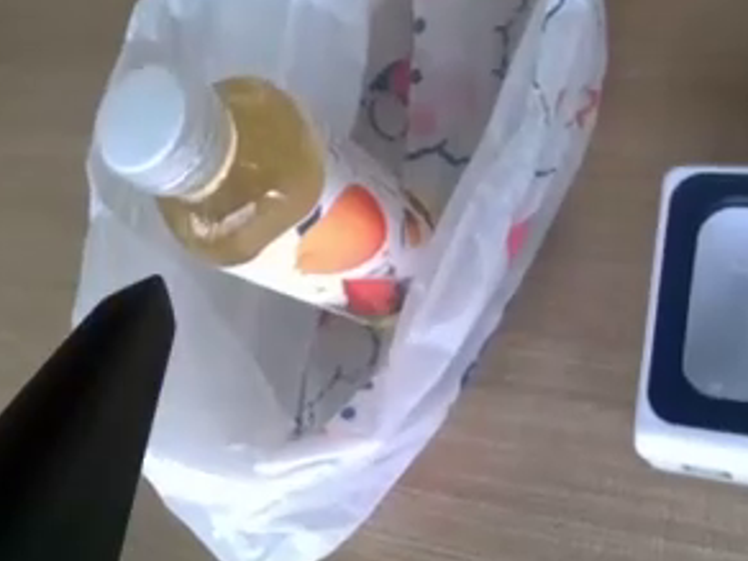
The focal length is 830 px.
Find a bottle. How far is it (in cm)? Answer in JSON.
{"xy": [280, 203], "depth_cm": 29.0}
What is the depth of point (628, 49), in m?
0.383
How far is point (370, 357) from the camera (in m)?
0.394
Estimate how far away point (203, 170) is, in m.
0.270
